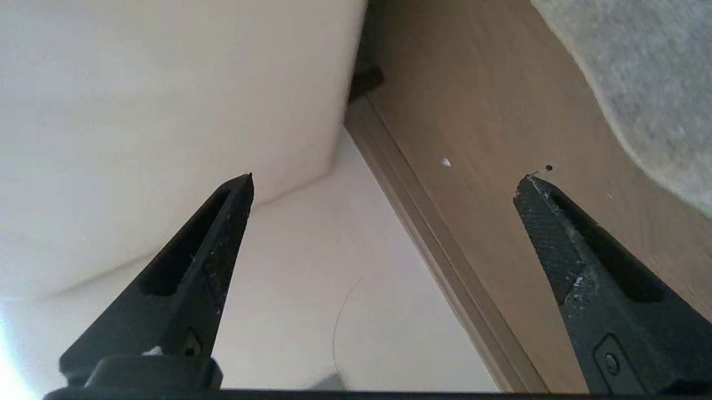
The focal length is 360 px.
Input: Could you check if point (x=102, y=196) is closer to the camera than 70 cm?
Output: Yes
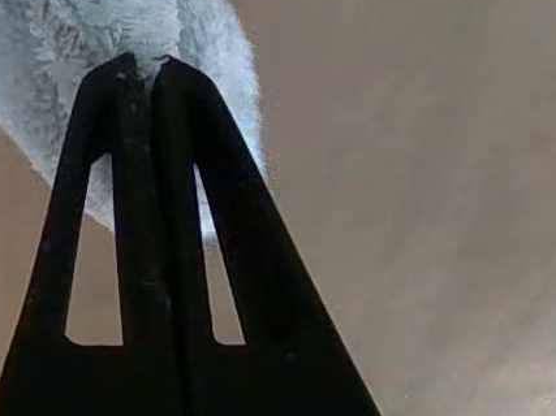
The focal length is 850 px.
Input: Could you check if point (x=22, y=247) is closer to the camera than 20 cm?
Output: No
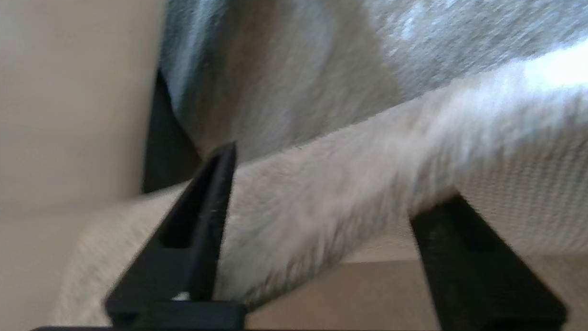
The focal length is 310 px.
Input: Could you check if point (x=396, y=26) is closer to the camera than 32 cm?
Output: Yes
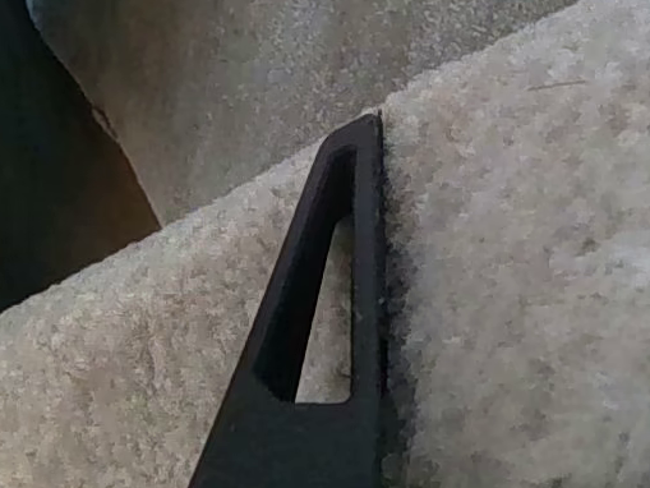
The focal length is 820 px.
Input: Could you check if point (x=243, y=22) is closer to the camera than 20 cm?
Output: No
